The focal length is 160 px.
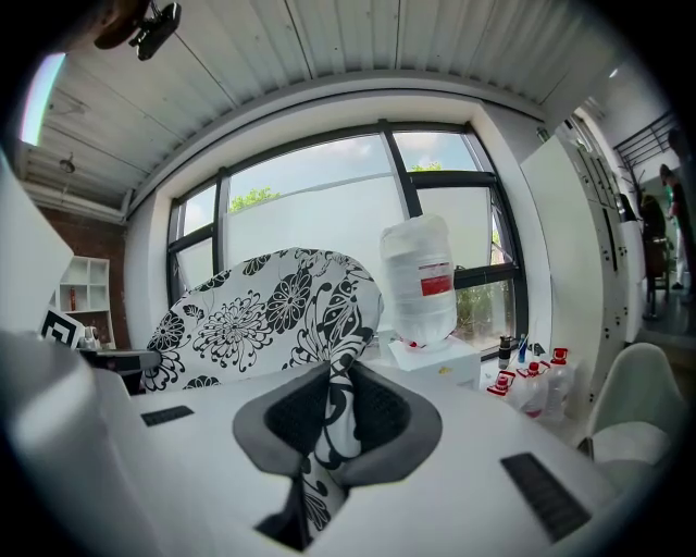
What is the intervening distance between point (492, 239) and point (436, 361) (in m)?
1.302

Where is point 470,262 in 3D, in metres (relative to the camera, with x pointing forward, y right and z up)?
(1.115, 0.999, 0.147)

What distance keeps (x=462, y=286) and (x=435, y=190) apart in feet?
2.583

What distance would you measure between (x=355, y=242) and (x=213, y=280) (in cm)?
106.3

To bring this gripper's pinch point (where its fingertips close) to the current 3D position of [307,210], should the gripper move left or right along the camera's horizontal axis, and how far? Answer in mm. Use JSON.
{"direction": "left", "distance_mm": 293}

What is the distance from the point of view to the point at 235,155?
3.901 feet

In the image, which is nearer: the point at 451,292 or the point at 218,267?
the point at 451,292

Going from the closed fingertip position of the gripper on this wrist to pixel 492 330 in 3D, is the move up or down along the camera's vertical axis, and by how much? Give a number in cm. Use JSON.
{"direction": "down", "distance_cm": 38.2}

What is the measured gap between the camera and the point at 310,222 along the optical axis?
1.235m

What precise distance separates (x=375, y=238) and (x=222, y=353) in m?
1.154

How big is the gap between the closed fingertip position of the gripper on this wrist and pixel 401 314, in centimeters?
50.5

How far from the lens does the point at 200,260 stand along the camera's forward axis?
137.4cm

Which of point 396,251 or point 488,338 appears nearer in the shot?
point 396,251

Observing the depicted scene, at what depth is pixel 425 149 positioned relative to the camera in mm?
1173

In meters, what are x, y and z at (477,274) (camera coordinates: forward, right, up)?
(1.029, 0.995, 0.049)

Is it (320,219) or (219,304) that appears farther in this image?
(320,219)

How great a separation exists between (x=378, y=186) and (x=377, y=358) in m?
1.364

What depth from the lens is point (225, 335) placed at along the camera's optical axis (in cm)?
17.8

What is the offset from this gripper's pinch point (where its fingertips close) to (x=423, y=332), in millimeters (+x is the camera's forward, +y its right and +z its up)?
(420, 282, -125)

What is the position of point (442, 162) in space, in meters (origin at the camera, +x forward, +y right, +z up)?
(1.158, 0.875, 1.067)

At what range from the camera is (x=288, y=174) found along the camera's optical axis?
4.165ft

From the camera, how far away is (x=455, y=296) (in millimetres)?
525

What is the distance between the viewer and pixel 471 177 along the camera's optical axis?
103.4cm

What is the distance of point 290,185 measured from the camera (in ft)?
4.145

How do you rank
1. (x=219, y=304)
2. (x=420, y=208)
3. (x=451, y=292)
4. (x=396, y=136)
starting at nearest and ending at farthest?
(x=219, y=304) < (x=451, y=292) < (x=420, y=208) < (x=396, y=136)

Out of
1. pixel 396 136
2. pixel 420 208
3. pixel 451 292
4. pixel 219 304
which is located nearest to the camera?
pixel 219 304

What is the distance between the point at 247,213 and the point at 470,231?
192.3cm
